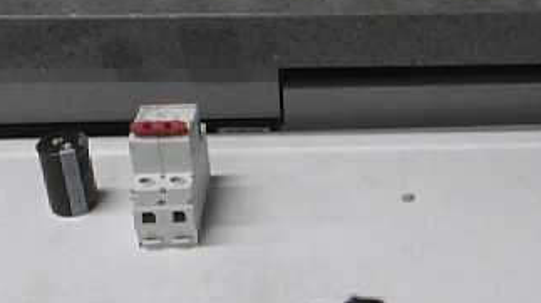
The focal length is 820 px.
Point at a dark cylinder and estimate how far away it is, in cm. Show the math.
Position in the image: (62, 149)
Opposite edges: (60, 133), (74, 215)
Apparent span = √((74 − 60)² + (215 − 133)²) = 83 px
Physical span ≈ 5.1 cm
Distance from the camera = focal length × physical span / apparent span = 820 × 5.1 / 83 = 50.4 cm
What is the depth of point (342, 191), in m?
0.528
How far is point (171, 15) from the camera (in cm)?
55.2
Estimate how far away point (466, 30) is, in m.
0.555
